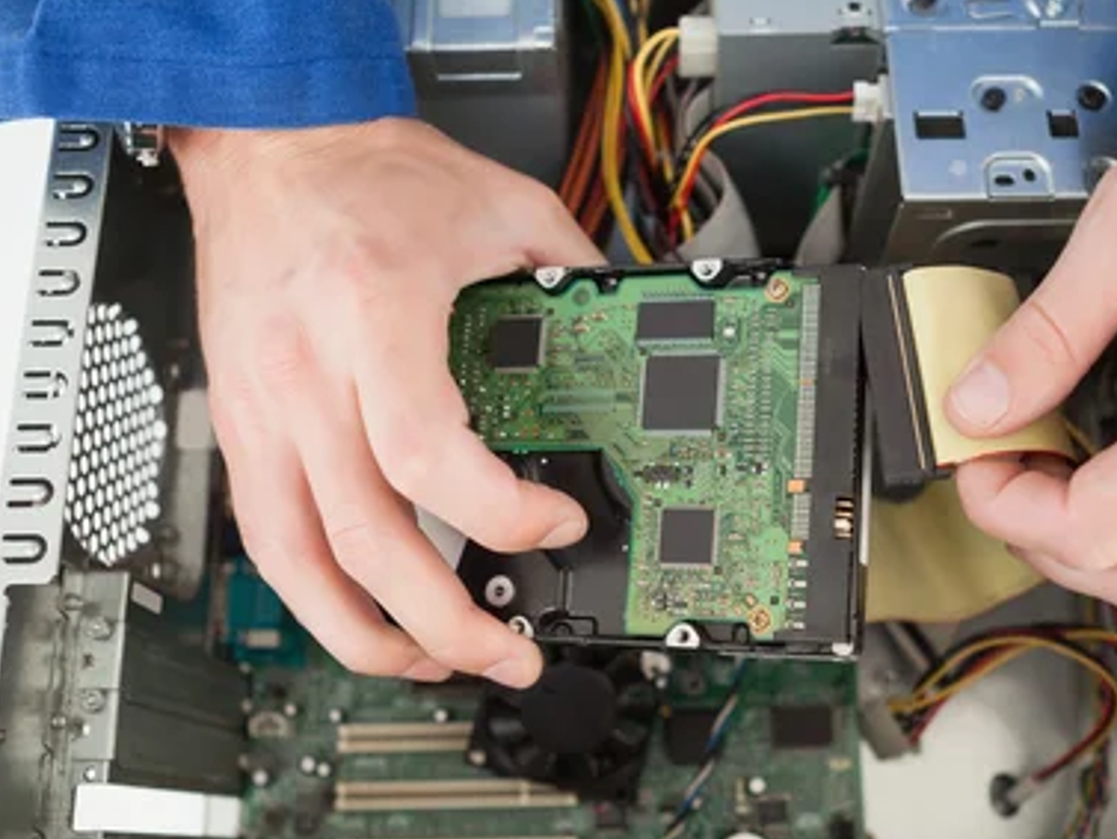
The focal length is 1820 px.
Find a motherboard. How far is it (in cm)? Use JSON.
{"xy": [540, 784], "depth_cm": 67.3}
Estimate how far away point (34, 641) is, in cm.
57.8
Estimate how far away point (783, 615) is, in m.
0.58
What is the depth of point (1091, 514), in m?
0.54
